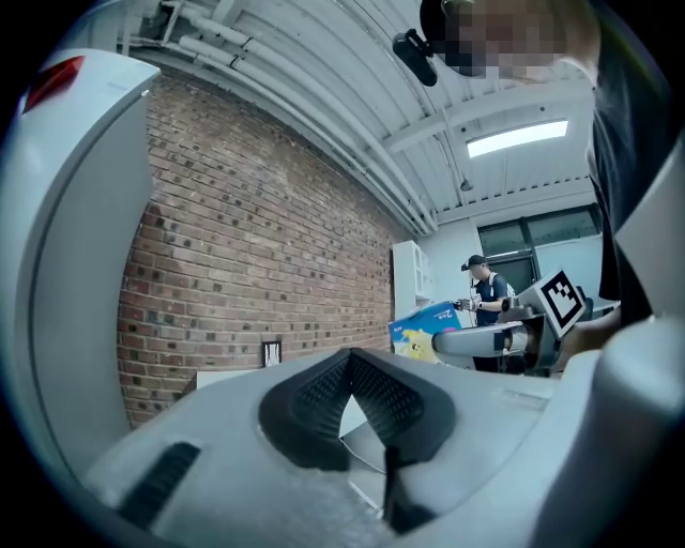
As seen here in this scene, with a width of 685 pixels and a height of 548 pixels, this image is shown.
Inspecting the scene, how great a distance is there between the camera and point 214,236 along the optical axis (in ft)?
2.18

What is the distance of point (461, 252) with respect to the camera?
2.48 metres

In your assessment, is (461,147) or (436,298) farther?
(436,298)

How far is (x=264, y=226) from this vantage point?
880mm

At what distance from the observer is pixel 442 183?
6.961 ft

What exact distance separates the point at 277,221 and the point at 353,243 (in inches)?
29.51

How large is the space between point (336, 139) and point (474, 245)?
105.16 inches

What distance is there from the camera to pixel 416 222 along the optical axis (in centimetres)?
263.5

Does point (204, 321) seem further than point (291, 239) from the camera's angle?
No

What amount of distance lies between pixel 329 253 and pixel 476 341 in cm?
116.9

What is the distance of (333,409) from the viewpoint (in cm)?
7.6

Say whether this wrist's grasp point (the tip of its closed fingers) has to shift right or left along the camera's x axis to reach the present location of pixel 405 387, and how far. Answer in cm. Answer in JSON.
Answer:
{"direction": "right", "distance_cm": 1.7}

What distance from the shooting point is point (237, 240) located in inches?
29.58

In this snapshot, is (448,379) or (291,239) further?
(291,239)

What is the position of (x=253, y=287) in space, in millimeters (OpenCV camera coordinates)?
(-505, 89, 789)

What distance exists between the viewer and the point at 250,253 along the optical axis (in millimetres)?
803

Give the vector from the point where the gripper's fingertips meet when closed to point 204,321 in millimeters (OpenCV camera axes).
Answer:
(-667, 182, 475)

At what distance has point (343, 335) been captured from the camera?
122.6 cm

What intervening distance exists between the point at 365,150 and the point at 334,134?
1.513 feet

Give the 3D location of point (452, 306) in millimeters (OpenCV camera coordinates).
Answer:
(131, 45, 179)

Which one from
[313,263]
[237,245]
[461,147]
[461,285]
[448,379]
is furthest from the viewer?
[461,285]

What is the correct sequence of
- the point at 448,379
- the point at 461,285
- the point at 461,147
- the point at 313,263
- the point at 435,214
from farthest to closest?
the point at 435,214
the point at 461,285
the point at 461,147
the point at 313,263
the point at 448,379

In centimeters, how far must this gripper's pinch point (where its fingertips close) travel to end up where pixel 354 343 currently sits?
133.1

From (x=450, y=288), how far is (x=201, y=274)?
3.09m

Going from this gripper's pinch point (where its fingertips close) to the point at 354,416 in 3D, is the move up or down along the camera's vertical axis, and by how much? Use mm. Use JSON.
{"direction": "down", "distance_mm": 426}

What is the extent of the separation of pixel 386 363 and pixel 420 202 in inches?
95.19

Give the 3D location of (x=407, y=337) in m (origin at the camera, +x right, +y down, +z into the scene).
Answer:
(0.074, 0.083, 0.185)
